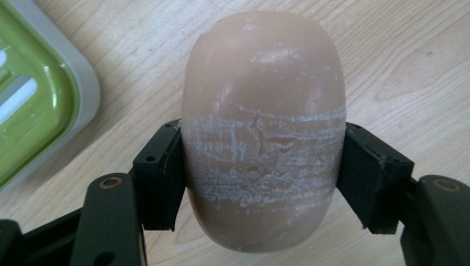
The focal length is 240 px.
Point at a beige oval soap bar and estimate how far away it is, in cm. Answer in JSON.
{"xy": [261, 83], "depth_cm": 6.2}
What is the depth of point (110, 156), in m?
0.138
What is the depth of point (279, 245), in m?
0.078
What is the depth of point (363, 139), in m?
0.077
